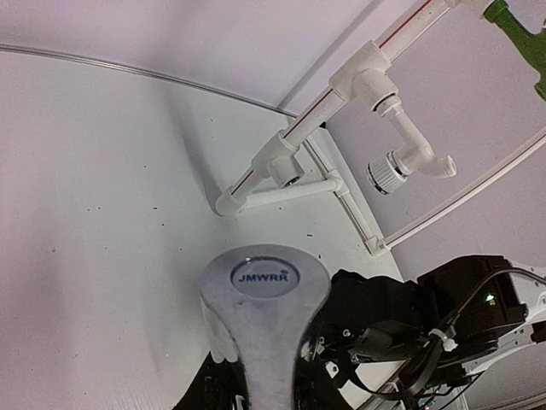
<question>Camera-to-open socket at (x=290, y=178) range?
Options: 0.108 m | 0.612 m | 0.343 m | 0.192 m</question>
<answer>0.343 m</answer>
<question>How far back from the lens is the spot at (x=496, y=261)?
Options: 0.507 m | 0.194 m | 0.313 m | 0.819 m</question>
<answer>0.194 m</answer>
<question>Tell me the distance between the camera and the white tap at (x=400, y=162).
Options: 0.438 m | 0.257 m</question>
<answer>0.257 m</answer>
<question>From this vantage point, how far off is the spot at (x=62, y=327)?
Options: 0.434 m | 0.229 m</question>
<answer>0.229 m</answer>
<question>I need to know which is nearer the camera, the spot at (x=444, y=363) or the spot at (x=325, y=248).
Options: the spot at (x=325, y=248) | the spot at (x=444, y=363)</question>
<answer>the spot at (x=444, y=363)</answer>
